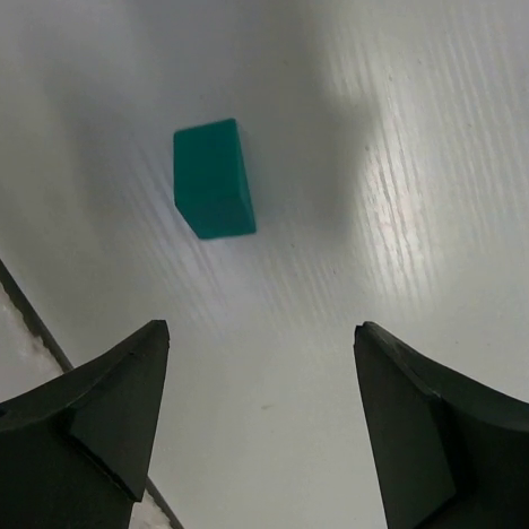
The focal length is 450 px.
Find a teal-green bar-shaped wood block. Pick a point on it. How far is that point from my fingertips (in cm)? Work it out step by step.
Where the fingertips would meet: pixel (260, 328), depth ≈ 14.9 cm
Teal-green bar-shaped wood block: pixel (211, 196), depth ≈ 16.2 cm
Ahead = object depth - fingertip depth = 16.2 - 14.9 = 1.3 cm
Right of the fingertips ≈ -1.8 cm
Down from the fingertips ≈ -4.6 cm
Straight-line distance = √(ahead² + right² + down²) = √(1.3² + (-1.8)² + (-4.6)²) = 5.1 cm
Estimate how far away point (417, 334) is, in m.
0.208
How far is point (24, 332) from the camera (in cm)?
21.5
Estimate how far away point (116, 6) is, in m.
0.157
